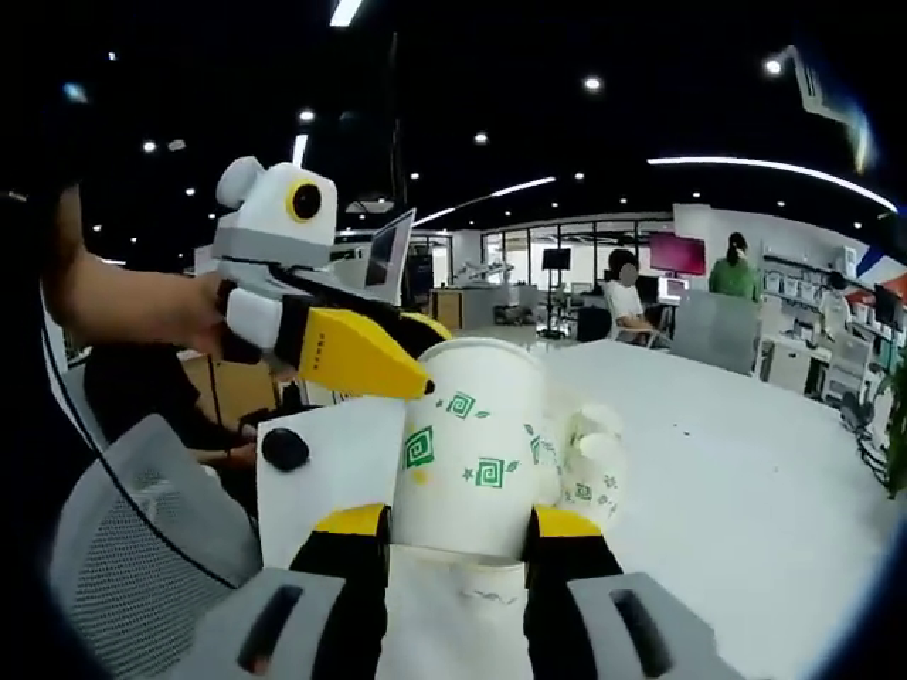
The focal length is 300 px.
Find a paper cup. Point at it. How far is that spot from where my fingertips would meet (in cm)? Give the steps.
Where the fingertips would meet: at (480, 486), depth ≈ 12.8 cm
Paper cup: at (468, 480), depth ≈ 8.9 cm
Forward = object depth − fingertip depth = 8.9 − 12.8 = -3.9 cm
Right of the fingertips ≈ -0.7 cm
Down from the fingertips ≈ -1.9 cm
Straight-line distance = √(forward² + right² + down²) = √((-3.9)² + (-0.7)² + (-1.9)²) = 4.4 cm
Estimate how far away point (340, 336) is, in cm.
9.9
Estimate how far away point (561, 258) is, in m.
4.071
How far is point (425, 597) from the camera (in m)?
0.189
